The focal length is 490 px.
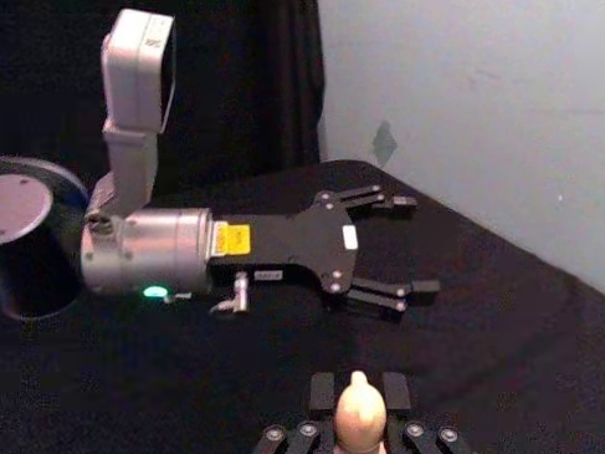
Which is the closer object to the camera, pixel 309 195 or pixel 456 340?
pixel 456 340

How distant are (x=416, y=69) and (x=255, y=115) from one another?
389 mm

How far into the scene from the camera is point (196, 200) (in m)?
0.75

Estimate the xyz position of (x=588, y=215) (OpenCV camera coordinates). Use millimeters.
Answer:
(290, -11, 476)

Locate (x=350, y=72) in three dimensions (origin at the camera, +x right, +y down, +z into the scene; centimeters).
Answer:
(8.3, -26.2, 83.1)

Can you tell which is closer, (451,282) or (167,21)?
(167,21)

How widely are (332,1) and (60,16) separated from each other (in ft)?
1.41

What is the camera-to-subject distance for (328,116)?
951 millimetres

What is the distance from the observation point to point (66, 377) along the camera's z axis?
0.42m

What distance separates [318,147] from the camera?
3.294ft

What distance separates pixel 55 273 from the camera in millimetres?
309

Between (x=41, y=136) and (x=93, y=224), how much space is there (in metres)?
0.64

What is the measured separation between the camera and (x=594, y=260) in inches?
18.93

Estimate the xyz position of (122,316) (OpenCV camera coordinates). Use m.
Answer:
(-0.176, 0.088, 0.492)

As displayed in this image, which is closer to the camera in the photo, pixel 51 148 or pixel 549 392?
pixel 549 392

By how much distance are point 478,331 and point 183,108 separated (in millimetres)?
676

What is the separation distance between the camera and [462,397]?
0.37 m

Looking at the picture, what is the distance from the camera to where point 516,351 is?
41.4 centimetres

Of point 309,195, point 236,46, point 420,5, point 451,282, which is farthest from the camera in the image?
point 236,46

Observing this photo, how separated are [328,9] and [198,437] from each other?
0.73 m

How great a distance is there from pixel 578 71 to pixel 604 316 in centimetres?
23.3

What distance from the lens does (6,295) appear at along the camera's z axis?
1.005ft

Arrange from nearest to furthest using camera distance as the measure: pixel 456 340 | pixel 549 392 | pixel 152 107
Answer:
pixel 152 107
pixel 549 392
pixel 456 340
